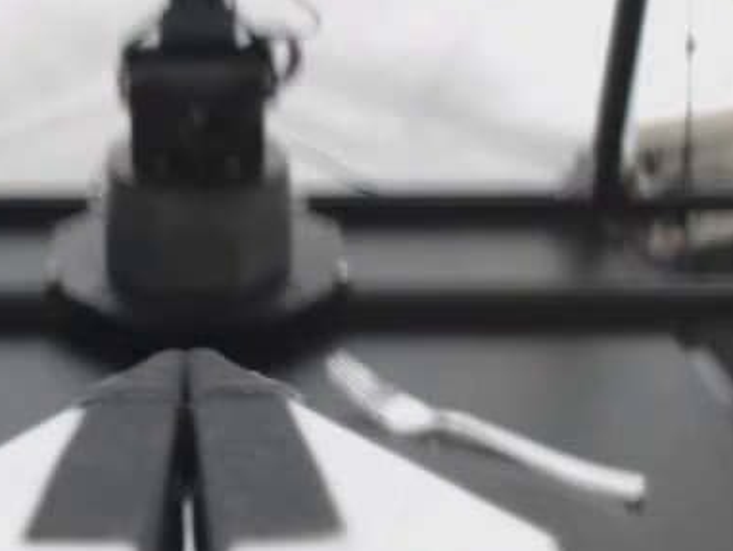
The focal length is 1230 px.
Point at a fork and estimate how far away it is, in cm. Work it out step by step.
Position in the image: (390, 407)
Opposite edges: (330, 377), (639, 504)
Apparent size = √((639 − 330)² + (504 − 377)²) = 334 px
Physical size ≈ 18.4 cm
Distance = focal length × physical size / apparent size = 1230 × 18.4 / 334 = 67.8 cm
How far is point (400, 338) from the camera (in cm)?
76.1
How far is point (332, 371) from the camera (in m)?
0.72
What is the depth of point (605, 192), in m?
0.93
